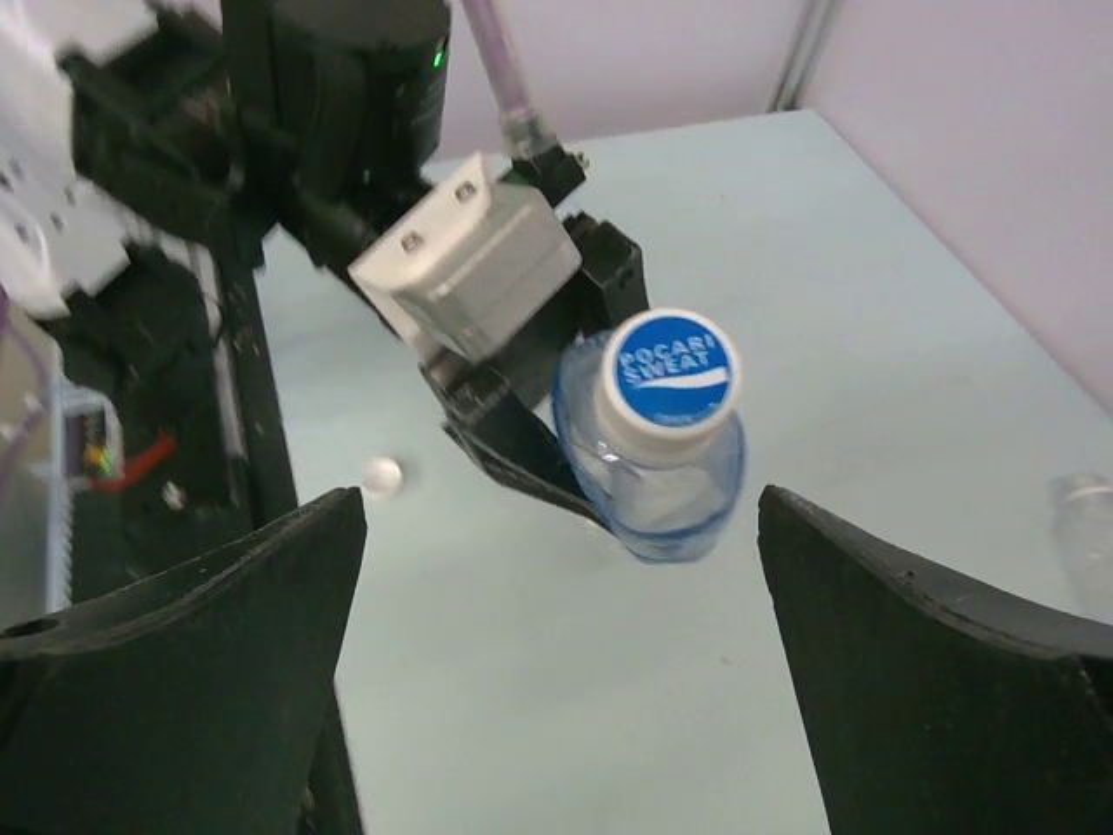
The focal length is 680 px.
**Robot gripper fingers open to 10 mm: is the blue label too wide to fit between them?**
Yes.

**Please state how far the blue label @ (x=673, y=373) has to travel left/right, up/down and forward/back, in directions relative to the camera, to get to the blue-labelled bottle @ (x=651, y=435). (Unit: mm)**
5 mm left, 12 mm down, 1 mm back.

